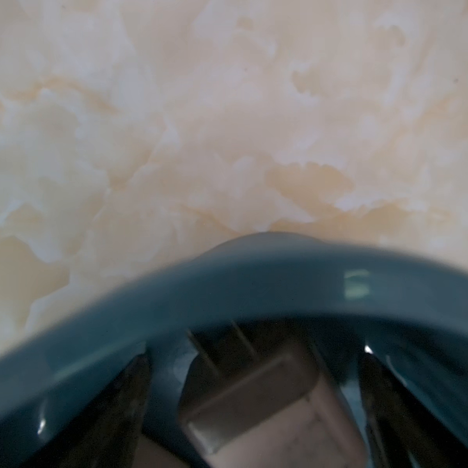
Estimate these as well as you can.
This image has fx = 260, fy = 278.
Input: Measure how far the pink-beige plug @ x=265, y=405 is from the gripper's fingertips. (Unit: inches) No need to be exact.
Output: Around 1 in
